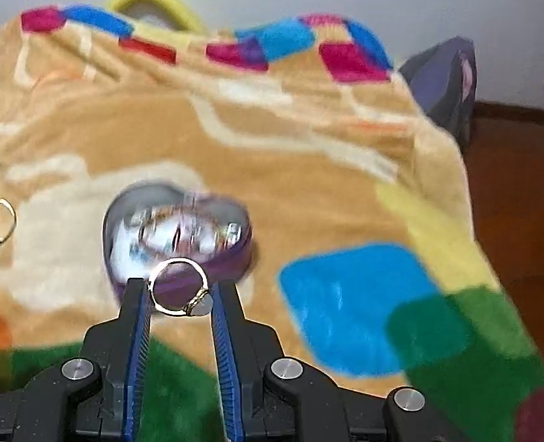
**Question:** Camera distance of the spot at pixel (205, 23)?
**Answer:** about 1.322 meters

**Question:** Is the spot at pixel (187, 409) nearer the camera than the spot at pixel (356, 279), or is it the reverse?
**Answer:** the spot at pixel (187, 409)

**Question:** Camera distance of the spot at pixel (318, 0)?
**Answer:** about 1.276 meters

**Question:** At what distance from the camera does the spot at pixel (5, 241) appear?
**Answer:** about 0.264 meters

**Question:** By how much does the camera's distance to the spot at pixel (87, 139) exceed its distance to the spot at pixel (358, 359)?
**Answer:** about 0.128 meters

